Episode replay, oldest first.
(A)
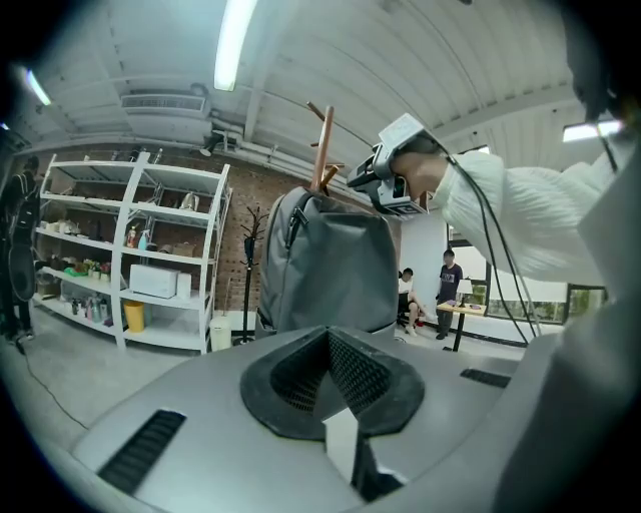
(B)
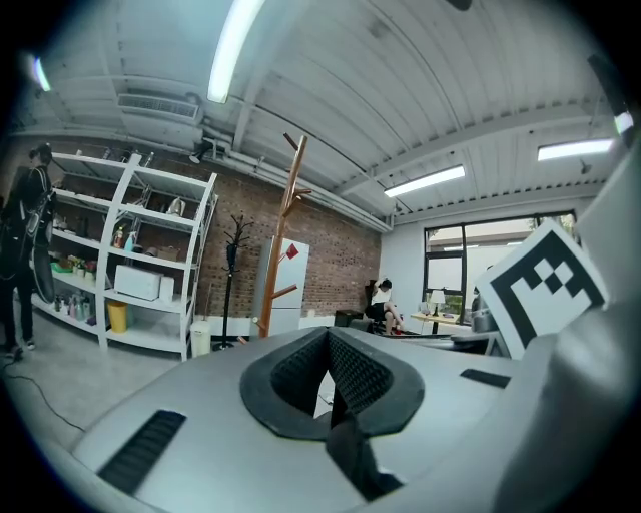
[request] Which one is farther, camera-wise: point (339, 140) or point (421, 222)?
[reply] point (421, 222)
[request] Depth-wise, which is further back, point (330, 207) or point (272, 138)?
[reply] point (330, 207)
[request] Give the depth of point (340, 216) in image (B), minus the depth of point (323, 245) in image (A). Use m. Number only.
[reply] 2.86
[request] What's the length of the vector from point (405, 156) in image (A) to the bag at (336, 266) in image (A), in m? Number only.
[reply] 0.21
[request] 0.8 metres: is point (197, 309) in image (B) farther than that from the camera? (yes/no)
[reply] Yes.
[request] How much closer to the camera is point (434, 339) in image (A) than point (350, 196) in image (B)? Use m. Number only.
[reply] 0.92
